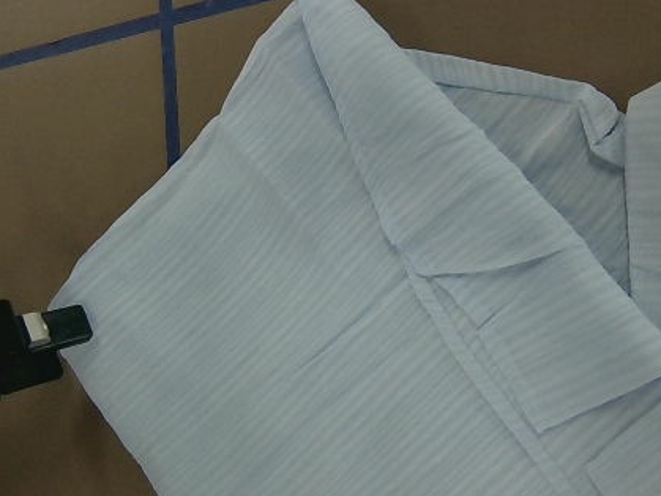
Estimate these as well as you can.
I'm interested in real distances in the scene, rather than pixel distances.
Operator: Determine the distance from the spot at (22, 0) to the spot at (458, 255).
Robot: 350 mm
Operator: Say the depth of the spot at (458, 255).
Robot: 354 mm
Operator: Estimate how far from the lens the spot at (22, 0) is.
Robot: 495 mm
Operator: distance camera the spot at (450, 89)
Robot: 362 mm
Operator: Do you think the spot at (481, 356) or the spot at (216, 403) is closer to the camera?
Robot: the spot at (481, 356)
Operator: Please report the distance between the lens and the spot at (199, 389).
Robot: 422 mm
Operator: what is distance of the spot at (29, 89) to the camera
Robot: 490 mm
